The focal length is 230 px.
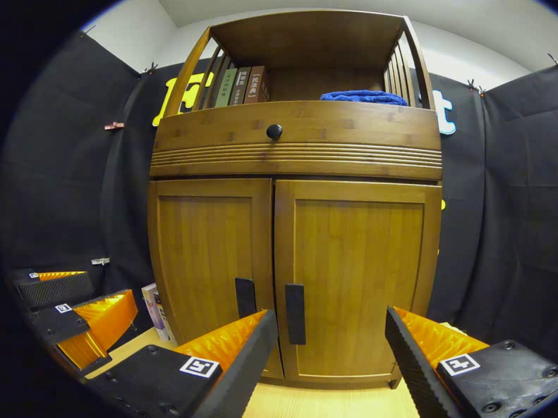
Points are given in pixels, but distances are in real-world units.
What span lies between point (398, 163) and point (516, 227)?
872 mm

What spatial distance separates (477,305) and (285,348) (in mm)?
1001

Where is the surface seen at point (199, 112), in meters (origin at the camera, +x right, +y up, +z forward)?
(-0.183, 0.230, 0.428)

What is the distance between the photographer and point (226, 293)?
403 millimetres

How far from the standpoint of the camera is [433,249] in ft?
1.011

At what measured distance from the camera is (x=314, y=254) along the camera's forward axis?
0.362 metres

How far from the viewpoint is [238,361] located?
0.267 ft

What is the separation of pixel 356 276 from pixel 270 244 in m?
0.158

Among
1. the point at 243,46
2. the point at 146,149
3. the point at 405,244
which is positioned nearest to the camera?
the point at 405,244

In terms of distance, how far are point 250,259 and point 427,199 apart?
0.327 metres

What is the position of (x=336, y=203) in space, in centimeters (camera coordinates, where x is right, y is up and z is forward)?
(9.2, 1.0, 35.3)

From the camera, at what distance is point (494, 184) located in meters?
0.718

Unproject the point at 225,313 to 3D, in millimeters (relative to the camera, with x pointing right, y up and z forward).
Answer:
(-119, -235, 406)

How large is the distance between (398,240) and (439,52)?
1646 millimetres

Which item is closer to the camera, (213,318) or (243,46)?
(213,318)

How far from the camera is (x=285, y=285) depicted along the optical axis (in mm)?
372

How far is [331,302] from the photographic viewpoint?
35.7 cm

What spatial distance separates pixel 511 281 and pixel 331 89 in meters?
1.245

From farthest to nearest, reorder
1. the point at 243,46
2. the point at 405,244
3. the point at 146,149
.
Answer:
the point at 146,149 > the point at 243,46 > the point at 405,244

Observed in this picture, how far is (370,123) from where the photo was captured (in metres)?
0.345

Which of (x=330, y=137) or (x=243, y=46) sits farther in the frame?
(x=243, y=46)

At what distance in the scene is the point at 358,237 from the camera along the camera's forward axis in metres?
0.344
